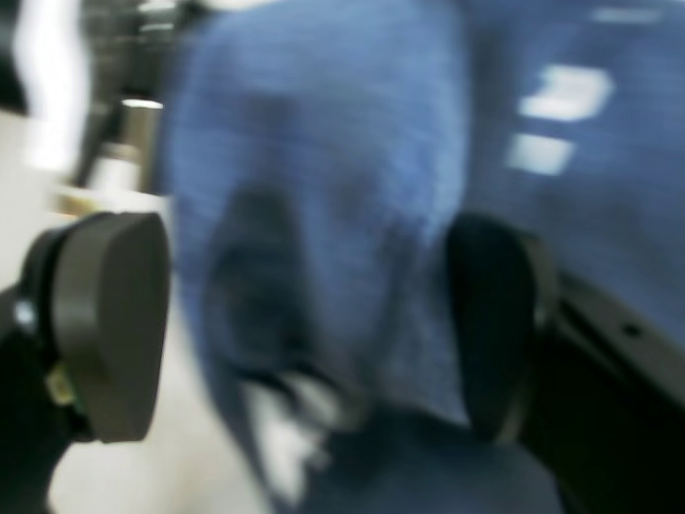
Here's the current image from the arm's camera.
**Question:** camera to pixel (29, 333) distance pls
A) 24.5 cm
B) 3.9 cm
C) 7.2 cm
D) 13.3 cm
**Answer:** C

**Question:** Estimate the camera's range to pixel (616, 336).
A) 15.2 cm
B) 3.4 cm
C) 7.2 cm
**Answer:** C

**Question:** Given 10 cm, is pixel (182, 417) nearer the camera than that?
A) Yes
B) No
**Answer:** B

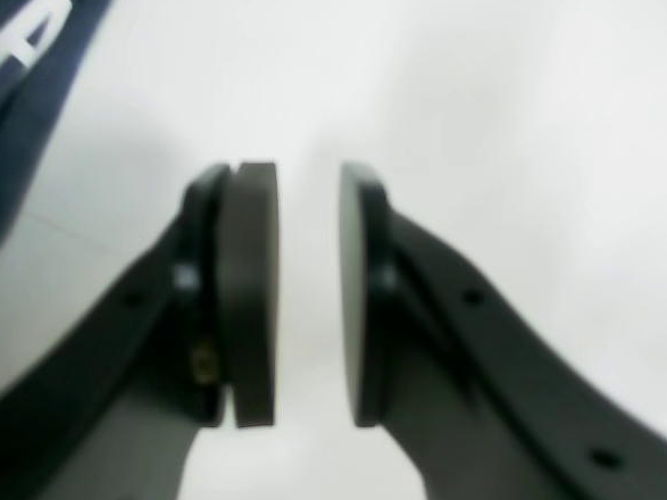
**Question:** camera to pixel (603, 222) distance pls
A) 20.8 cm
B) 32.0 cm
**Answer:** A

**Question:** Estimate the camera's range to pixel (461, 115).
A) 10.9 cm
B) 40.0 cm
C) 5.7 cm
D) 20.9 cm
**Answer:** D

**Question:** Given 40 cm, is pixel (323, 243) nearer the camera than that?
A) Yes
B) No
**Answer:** A

